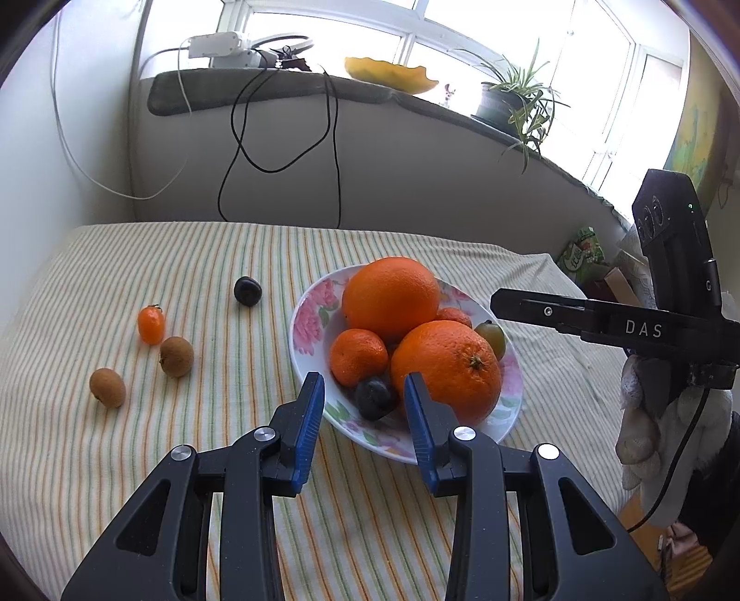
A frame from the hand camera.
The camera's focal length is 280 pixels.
Query: I'd like to know the width of the dark plum. Answer in centimeters.
Result: About 2.3 centimeters
Query: Which one is more in the foreground, the grey windowsill or the small oblong orange fruit?
Result: The small oblong orange fruit
